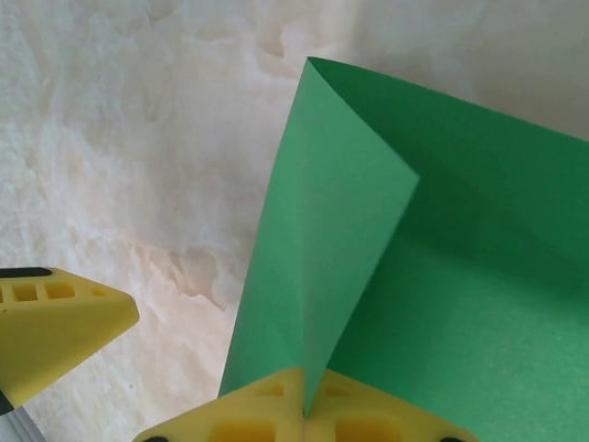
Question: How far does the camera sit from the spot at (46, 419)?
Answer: 442 millimeters.

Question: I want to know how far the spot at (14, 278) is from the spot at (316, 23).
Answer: 142 millimeters.

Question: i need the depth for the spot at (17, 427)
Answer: 551 millimeters.

